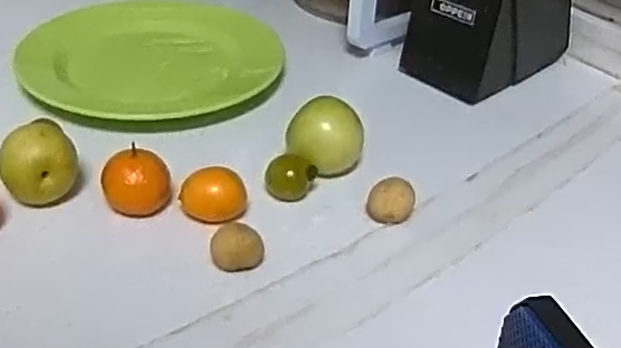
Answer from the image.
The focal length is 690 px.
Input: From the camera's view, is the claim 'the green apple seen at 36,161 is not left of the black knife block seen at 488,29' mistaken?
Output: yes
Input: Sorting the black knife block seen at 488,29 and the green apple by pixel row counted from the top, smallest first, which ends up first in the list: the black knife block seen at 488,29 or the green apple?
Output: the black knife block
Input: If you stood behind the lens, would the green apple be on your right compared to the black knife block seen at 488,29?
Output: no
